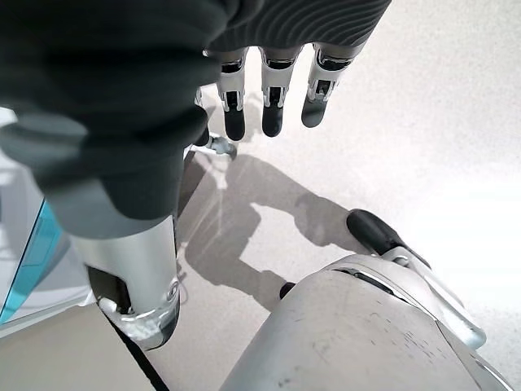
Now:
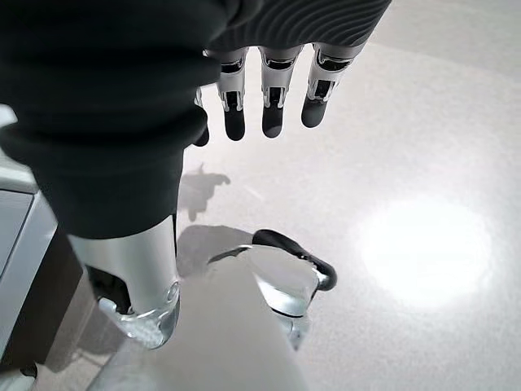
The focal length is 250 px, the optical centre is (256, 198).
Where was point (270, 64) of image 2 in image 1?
on the gripper
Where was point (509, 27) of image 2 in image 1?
out of view
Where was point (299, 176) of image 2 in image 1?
[414, 160]
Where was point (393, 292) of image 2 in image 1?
[487, 303]
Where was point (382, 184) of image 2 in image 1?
[516, 191]
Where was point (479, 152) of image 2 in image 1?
out of view
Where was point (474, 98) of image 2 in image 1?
out of view
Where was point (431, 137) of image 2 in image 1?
out of view
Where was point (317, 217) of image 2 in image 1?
[424, 208]
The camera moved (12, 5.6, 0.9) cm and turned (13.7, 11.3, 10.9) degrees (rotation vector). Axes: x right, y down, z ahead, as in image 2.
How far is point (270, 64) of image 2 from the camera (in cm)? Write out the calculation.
In image 1: it moves with the camera, so can't triangulate
Depth by eye: about 11.9 cm
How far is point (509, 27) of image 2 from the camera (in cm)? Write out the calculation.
In image 1: out of view, so can't triangulate
Depth by eye: about 53.8 cm
